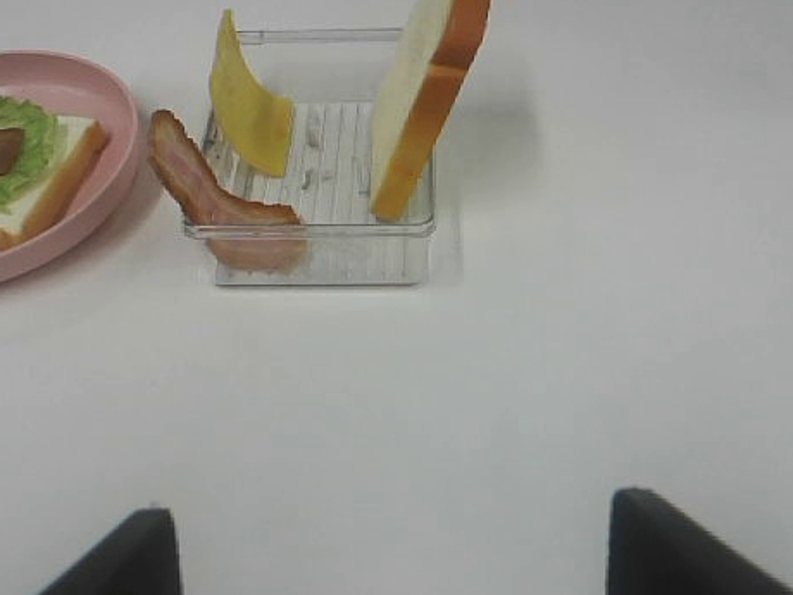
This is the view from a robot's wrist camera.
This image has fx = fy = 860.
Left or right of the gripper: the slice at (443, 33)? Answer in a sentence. I'd say right.
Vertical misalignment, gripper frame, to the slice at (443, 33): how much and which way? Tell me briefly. 6.0 cm up relative to the gripper axis.
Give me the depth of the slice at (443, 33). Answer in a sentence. It's about 40.2 cm away.
